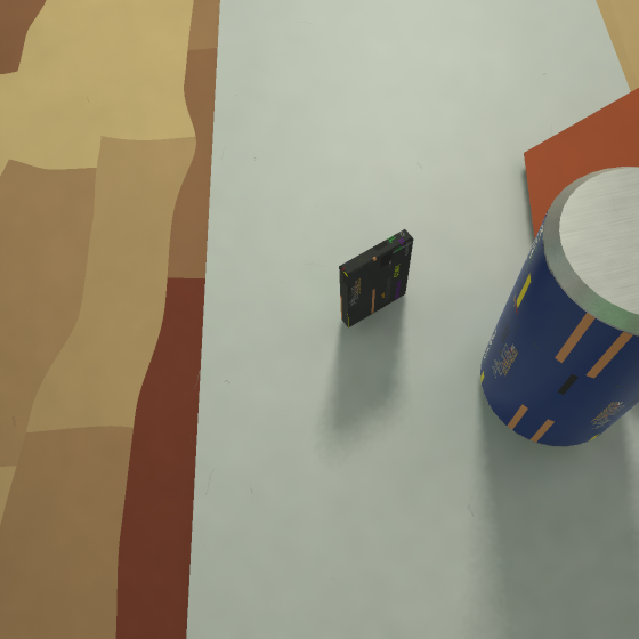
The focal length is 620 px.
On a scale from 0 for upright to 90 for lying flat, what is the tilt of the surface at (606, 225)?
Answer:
90°
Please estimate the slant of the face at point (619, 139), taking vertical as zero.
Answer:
44°
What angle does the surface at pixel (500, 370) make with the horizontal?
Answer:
90°
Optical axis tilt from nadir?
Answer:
28°
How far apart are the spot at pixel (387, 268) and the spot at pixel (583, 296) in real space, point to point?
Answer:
12 cm
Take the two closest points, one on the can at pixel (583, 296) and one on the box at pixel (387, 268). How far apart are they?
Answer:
5 cm
